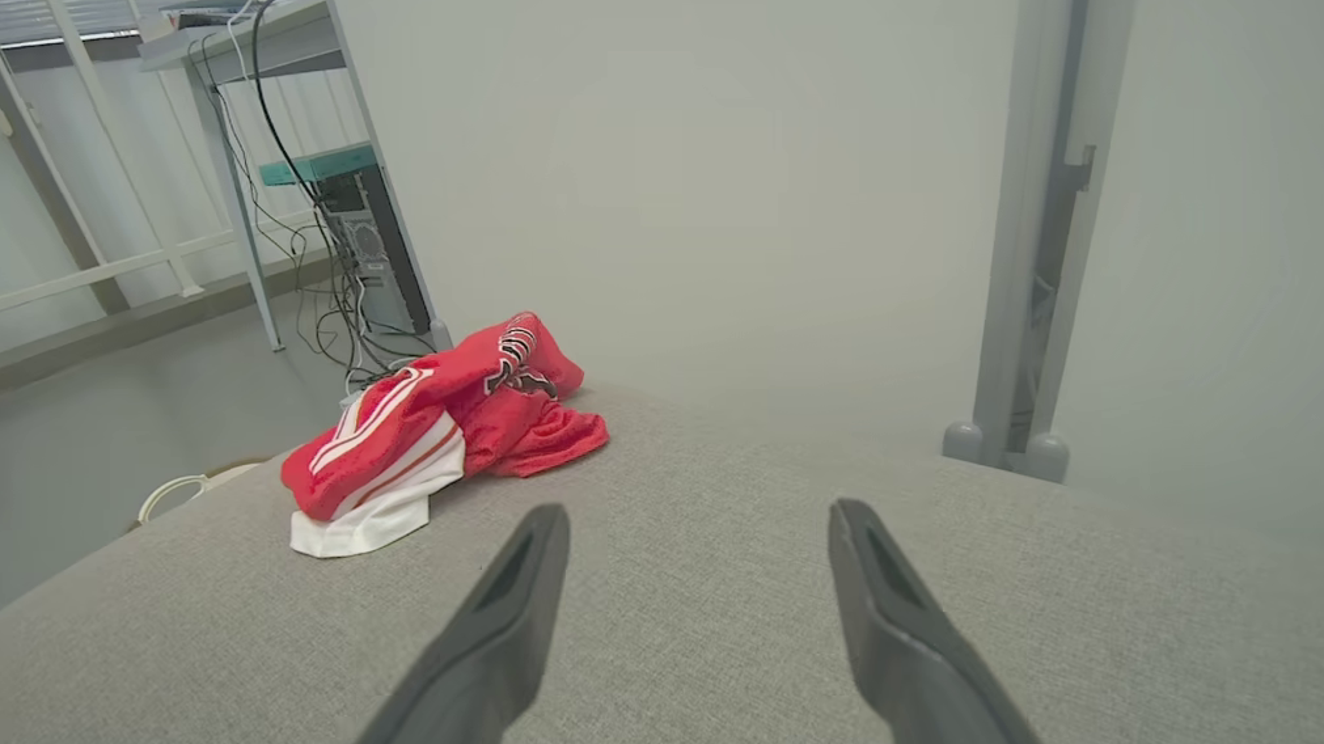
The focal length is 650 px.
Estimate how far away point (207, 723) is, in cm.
27.5
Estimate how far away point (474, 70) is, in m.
0.870
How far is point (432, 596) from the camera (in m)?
0.327
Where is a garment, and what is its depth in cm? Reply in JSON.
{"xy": [415, 444], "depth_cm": 38.6}
